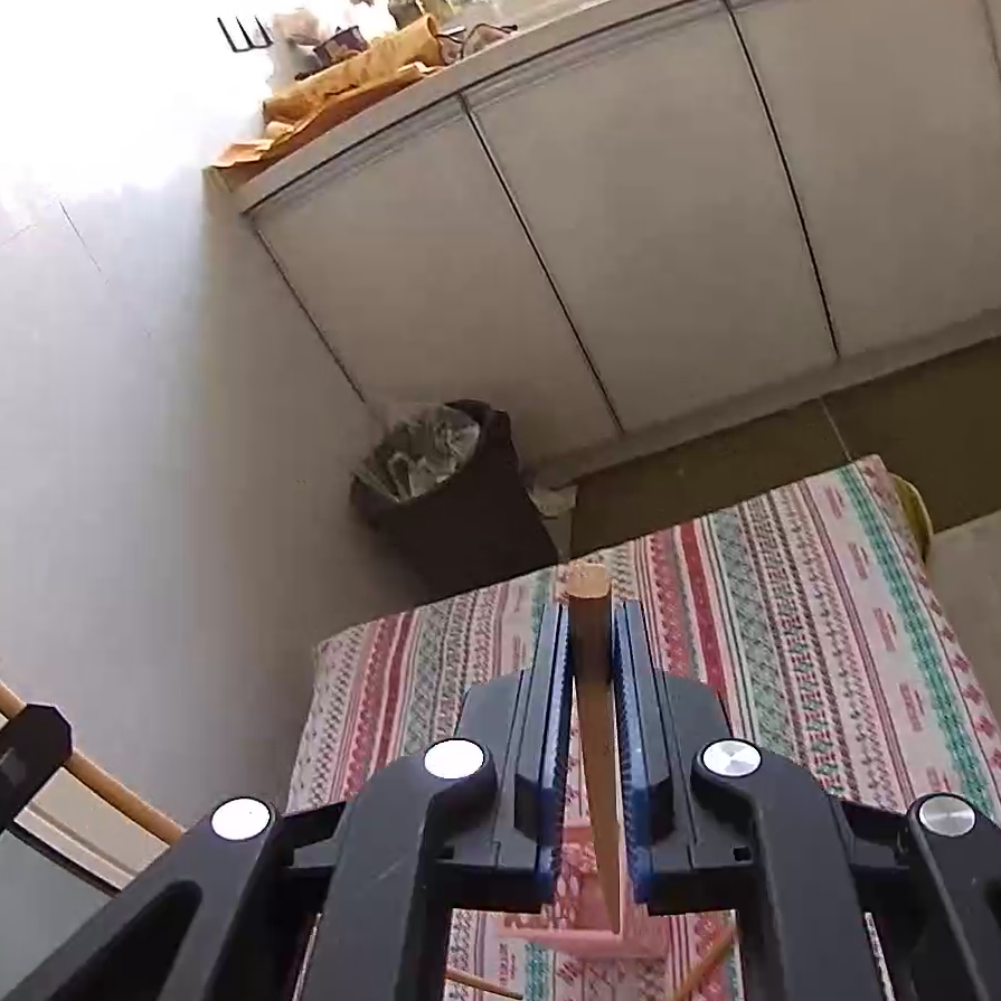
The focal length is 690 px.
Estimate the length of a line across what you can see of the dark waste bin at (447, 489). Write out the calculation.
Real size ≈ 24.9 cm
Opposite edges: (372, 530), (522, 474)
Apparent size = √((522 - 372)² + (530 - 474)²) = 160 px
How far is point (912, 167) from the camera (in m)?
0.922
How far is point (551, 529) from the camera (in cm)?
124.2
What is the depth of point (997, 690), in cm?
68.0
